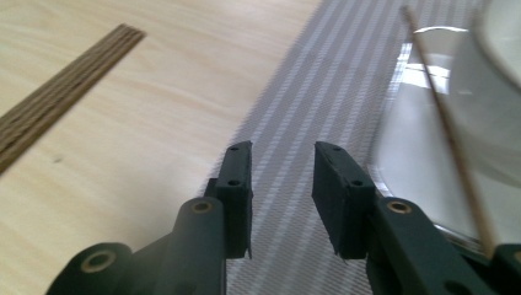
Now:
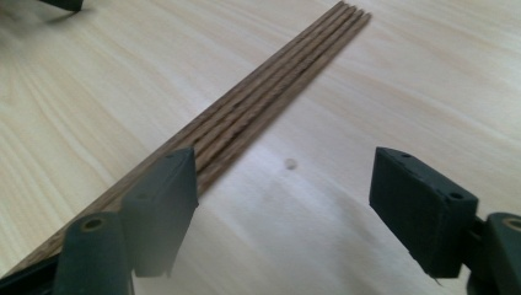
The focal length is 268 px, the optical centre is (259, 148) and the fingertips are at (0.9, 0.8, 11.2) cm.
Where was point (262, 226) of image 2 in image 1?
[24, 211]
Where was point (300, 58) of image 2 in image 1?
[77, 74]
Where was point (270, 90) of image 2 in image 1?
[46, 104]
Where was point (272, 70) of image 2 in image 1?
[51, 88]
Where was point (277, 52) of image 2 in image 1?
[58, 72]
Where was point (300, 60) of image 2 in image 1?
[77, 76]
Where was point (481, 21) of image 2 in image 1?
[225, 26]
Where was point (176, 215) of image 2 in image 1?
out of view
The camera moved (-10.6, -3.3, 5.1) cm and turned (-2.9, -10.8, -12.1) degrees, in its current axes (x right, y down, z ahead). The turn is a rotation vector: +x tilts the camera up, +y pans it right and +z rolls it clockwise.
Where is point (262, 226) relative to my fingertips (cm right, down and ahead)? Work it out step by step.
In image 1: (24, 211)
Lens distortion: small
With the camera's turn undone = (24, 211) rotated by (2.9, 10.8, 12.1) degrees = (97, 151)
Disparity in x = 97 - 262 = -165 px
Pixels from centre = 97 - 259 = -162 px
Depth = (focal length · move right - pixels from centre · move ahead) / disparity = (268 · (-10.6) - (-162) · 5.1) / (-165) = (-2840.8 - (-826.2)) / (-165) = -2014.6 / (-165) = 12.2 cm
Right of the camera = (x - centre x) · depth / focal length = (262 - 259) · 12.2 / 268 = 0.1 cm
Down from the camera = (y - centre y) · depth / focal length = (226 - 148) · 12.2 / 268 = 3.6 cm
From the fingertips = (right, down, depth) - fingertips = (0.1, 3.6, 12.2) - (0.9, 0.8, 11.2) = (-0.8, 2.8, 1.0) cm
Is that point where the fingertips would close? no
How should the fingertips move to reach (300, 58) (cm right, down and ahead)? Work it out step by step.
In image 1: (77, 74)
Lens distortion: small
With the camera's turn undone = (77, 74) rotated by (2.9, 10.8, 12.1) degrees = (159, 38)
Disparity in x = 159 - 300 = -141 px
Pixels from centre = 159 - 259 = -100 px
Depth = (focal length · move right - pixels from centre · move ahead) / disparity = (268 · (-10.6) - (-100) · 5.1) / (-141) = (-2840.8 - (-510)) / (-141) = -2330.8 / (-141) = 16.5 cm
Right of the camera = (x - centre x) · depth / focal length = (300 - 259) · 16.5 / 268 = 2.5 cm
Down from the camera = (y - centre y) · depth / focal length = (58 - 148) · 16.5 / 268 = -5.5 cm
From the fingertips = (right, down, depth) - fingertips = (2.5, -5.5, 16.5) - (0.9, 0.8, 11.2) = (1.6, -6.3, 5.3) cm
Is that point where the fingertips would close? no
